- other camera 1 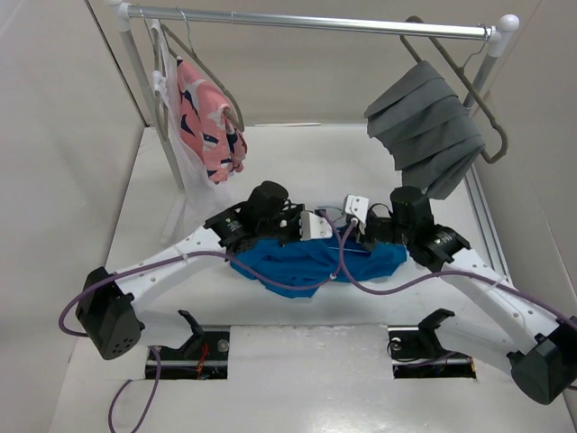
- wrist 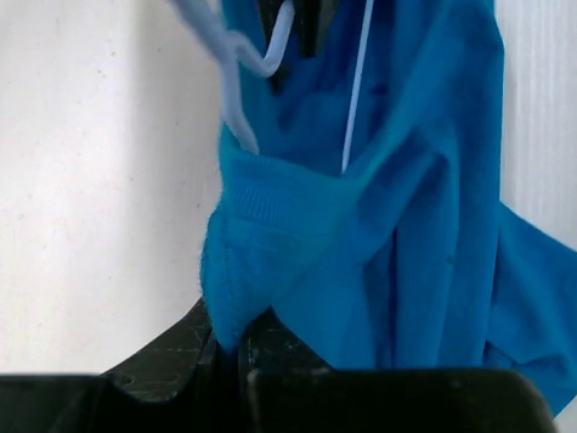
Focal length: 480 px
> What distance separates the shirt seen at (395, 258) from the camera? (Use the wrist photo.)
I'd say 256 mm.
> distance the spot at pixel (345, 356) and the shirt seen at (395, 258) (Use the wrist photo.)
Around 58 mm, point to point.
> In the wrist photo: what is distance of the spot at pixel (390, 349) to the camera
252 mm or so.
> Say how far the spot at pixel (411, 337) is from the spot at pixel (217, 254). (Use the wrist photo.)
They're about 173 mm apart.
